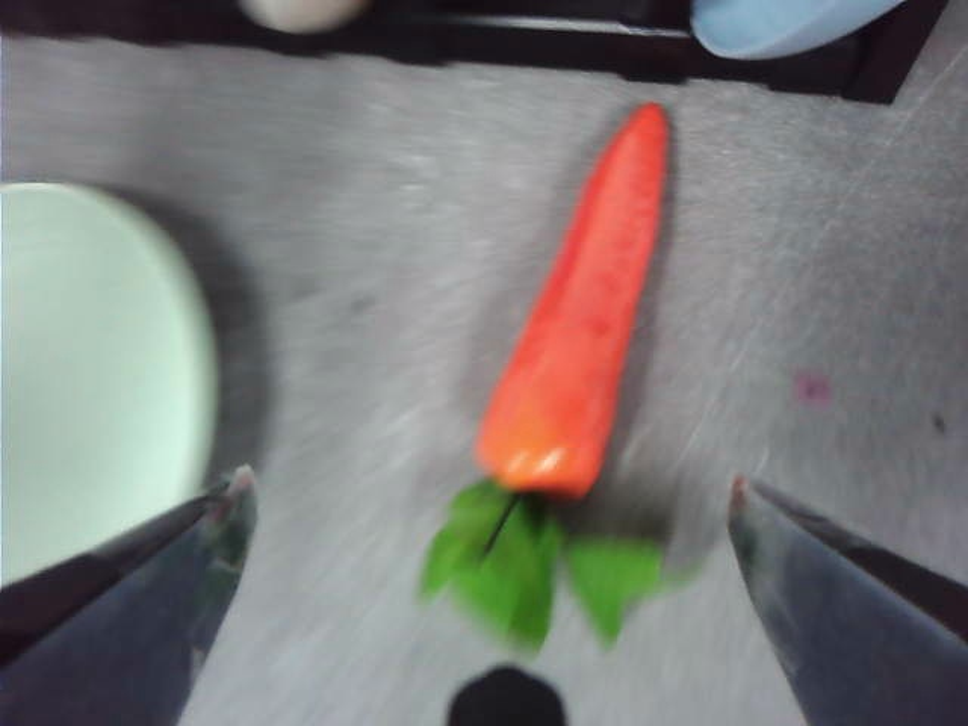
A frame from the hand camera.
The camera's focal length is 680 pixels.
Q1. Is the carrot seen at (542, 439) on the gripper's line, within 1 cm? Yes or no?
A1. No

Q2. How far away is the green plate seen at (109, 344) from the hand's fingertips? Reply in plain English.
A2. The Euclidean distance from the gripper fingertips to the green plate is 20.3 cm.

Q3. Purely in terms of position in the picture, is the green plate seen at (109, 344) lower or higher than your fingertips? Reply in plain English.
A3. The green plate seen at (109, 344) is higher in the picture.

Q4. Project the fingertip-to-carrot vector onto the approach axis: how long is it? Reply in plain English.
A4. Ignoring sideways offset, the carrot is ahead of the fingertips along the approach axis by 5.7 cm.

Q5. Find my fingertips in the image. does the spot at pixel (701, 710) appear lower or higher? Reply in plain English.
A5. The spot at pixel (701, 710) is lower in the image.

